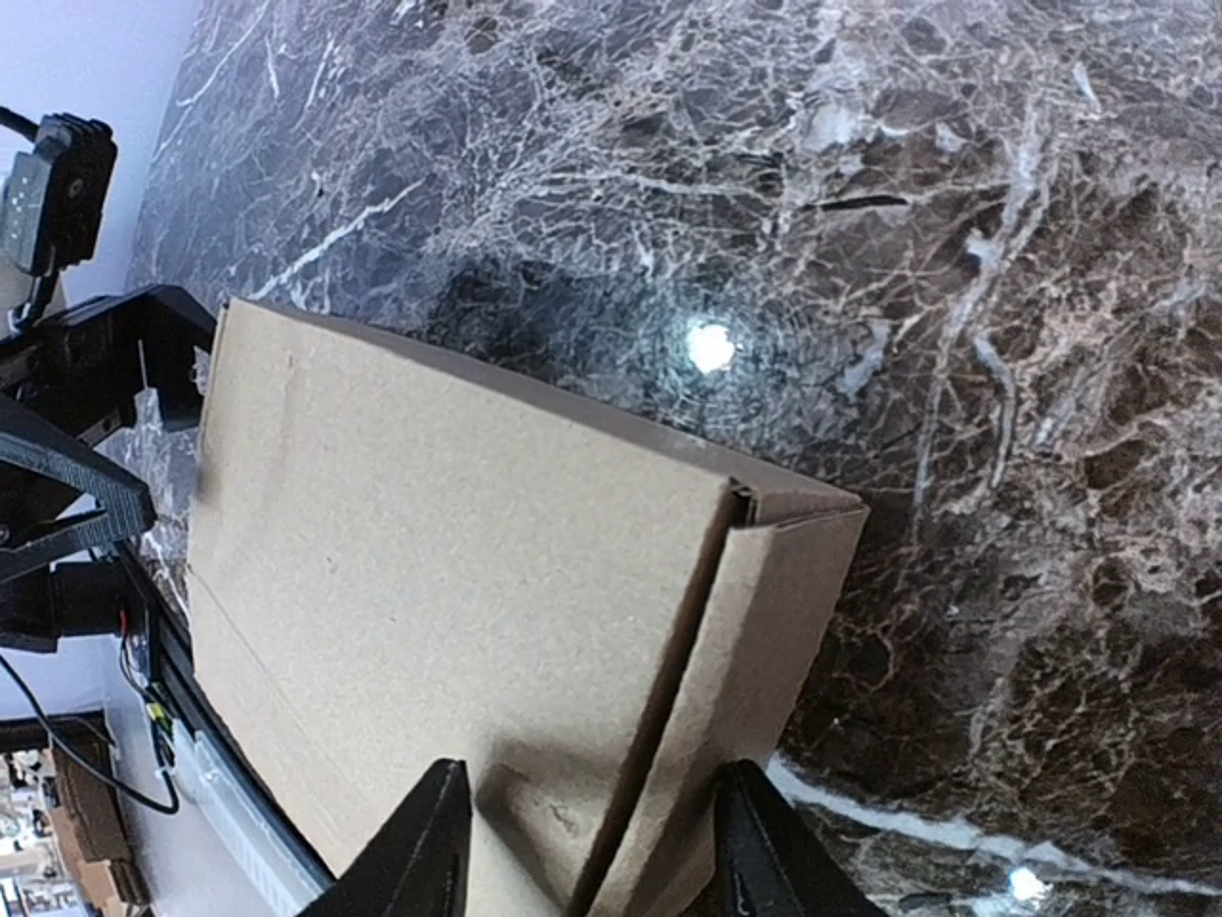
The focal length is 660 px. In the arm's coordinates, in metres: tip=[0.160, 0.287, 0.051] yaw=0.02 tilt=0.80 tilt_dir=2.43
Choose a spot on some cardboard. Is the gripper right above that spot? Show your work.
Cardboard: pixel (455, 558)
Spot straight below the gripper: (595, 792)
Offset right in the picture ≈ -0.019 m
Offset up in the picture ≈ 0.036 m
Picture right, in the arm's axes = (cos(yaw), sin(yaw)) = (cos(0.02), sin(0.02)) = (1.000, 0.020)
Picture up, in the arm's axes = (-sin(yaw), cos(yaw)) = (-0.020, 1.000)
Move = offset right × picture right + offset up × picture up = -0.019 × (1.000, 0.020) + 0.036 × (-0.020, 1.000) = (-0.020, 0.036) m
Target = tip + move = (0.160, 0.287) + (-0.020, 0.036) = (0.140, 0.323) m
Distance to move = √((-0.020)² + 0.036²) = 0.041 m
Lined up (within 0.02 m)? 0.041 ≥ 0.02, so no
